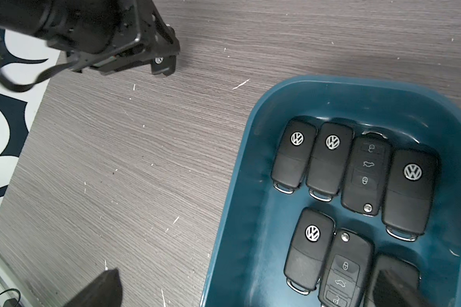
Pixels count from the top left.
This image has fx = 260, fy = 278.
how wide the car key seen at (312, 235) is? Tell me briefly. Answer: 3.1 cm wide.
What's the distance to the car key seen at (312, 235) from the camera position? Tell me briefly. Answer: The depth is 23.3 cm.
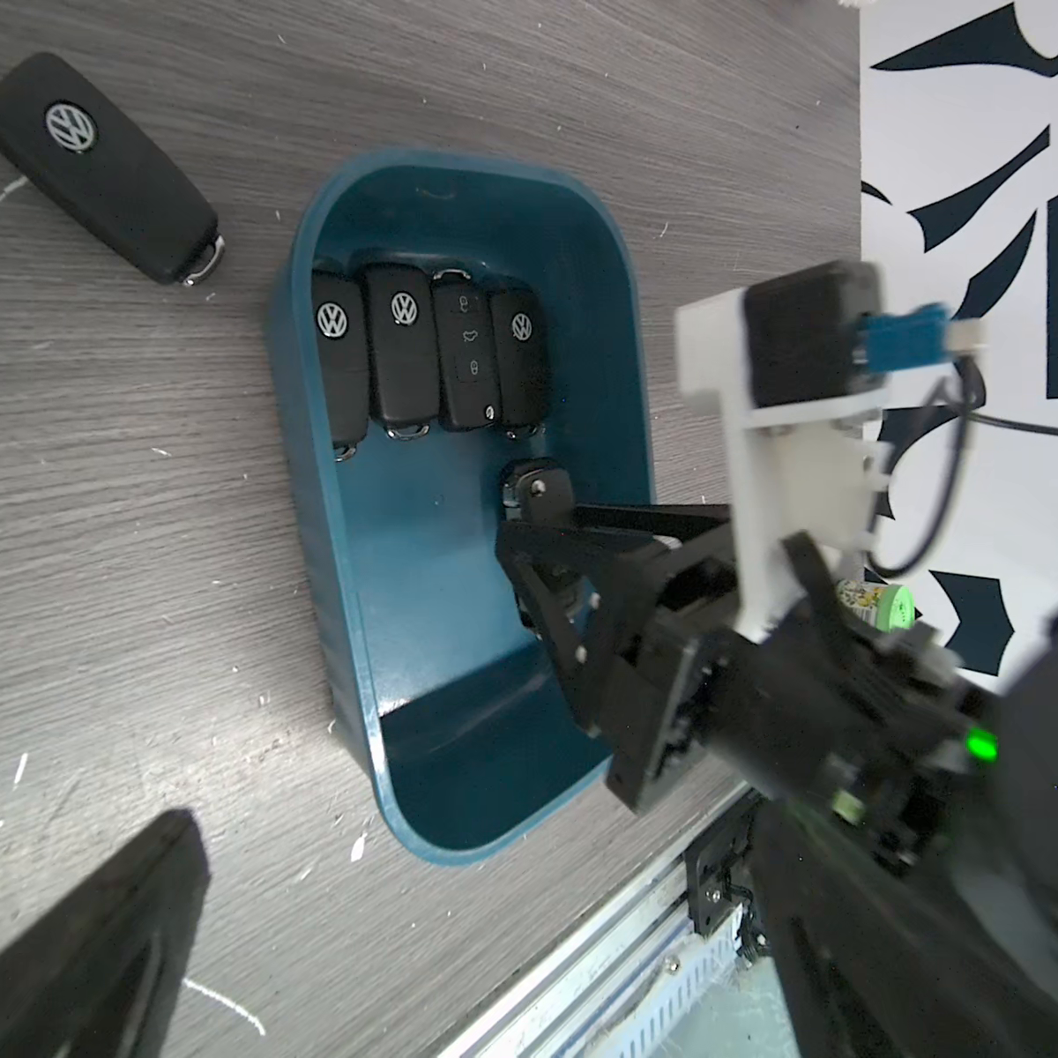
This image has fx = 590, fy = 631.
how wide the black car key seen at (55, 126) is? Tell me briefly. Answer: 3.5 cm wide.
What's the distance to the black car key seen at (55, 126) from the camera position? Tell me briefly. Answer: The depth is 17.9 cm.
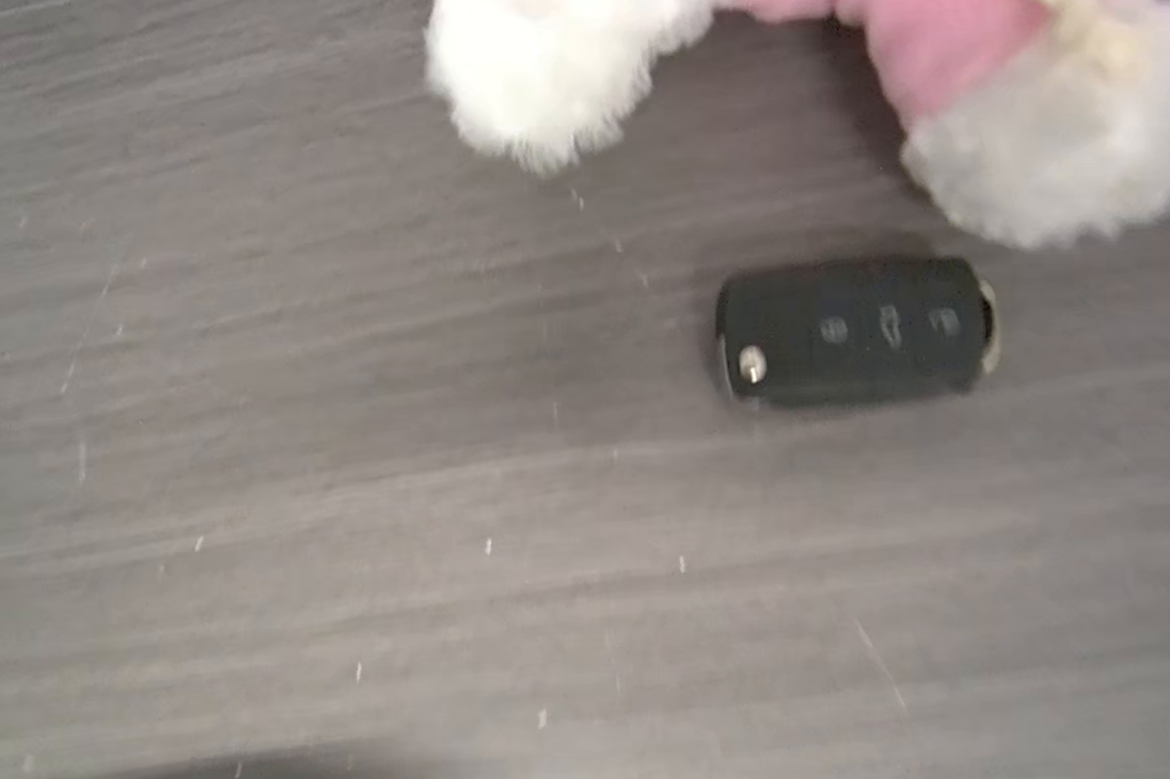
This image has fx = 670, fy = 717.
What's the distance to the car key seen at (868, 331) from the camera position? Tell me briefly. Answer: The depth is 17.0 cm.
